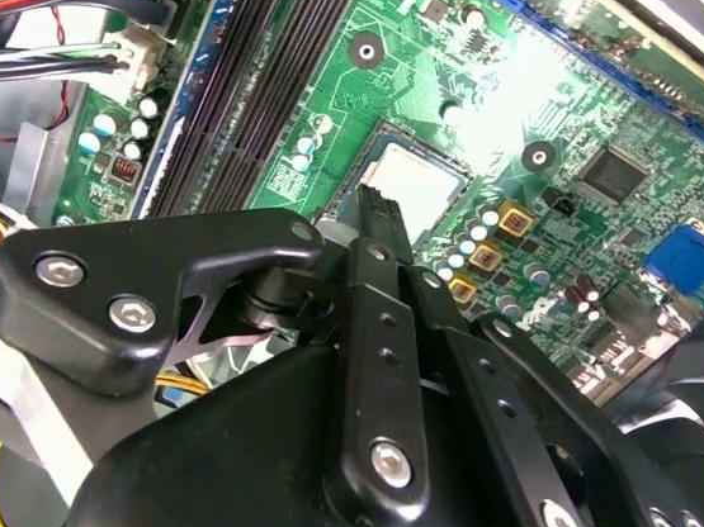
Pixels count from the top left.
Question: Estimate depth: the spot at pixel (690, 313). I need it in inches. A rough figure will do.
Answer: Depth: 8 inches.

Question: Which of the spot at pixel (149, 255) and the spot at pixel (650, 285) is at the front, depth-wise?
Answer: The nearer one is the spot at pixel (149, 255).

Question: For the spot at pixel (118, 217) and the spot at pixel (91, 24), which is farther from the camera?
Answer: The spot at pixel (118, 217), by depth.

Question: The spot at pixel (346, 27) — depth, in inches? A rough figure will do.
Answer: Roughly 7 inches.

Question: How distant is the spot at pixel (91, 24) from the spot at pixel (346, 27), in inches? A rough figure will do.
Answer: Roughly 4 inches.

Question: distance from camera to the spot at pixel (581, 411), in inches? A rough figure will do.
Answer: I'd estimate 4 inches.

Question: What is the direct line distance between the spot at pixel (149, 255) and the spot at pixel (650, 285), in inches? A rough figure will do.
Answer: Close to 8 inches.

